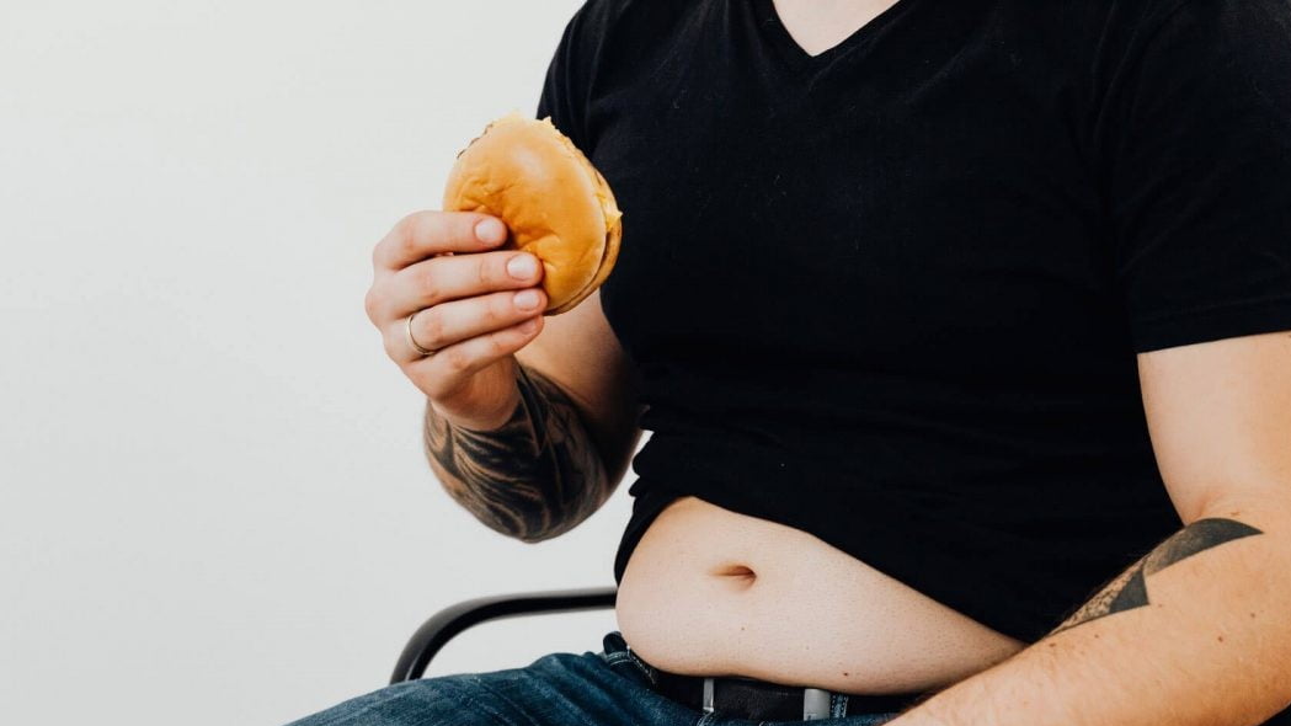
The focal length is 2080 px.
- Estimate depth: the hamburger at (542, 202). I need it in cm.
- About 107.5 cm
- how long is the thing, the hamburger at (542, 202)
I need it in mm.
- About 100 mm
